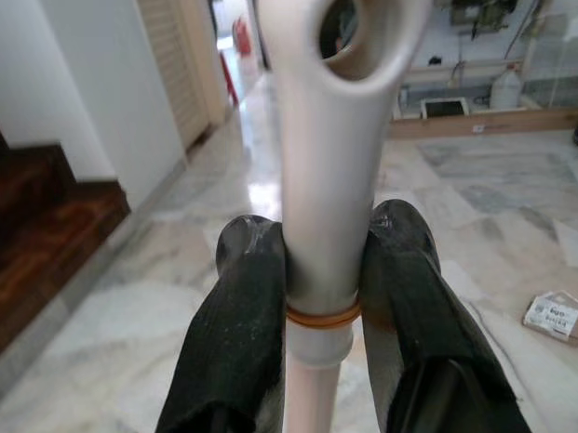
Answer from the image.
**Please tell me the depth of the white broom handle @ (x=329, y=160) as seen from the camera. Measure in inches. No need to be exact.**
3

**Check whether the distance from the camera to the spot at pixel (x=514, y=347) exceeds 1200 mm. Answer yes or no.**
No

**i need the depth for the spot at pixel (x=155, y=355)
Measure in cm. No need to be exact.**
104

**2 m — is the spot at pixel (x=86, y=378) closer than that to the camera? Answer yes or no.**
Yes

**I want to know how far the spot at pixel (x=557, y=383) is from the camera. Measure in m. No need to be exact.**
0.84

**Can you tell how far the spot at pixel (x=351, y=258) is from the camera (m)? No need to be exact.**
0.09

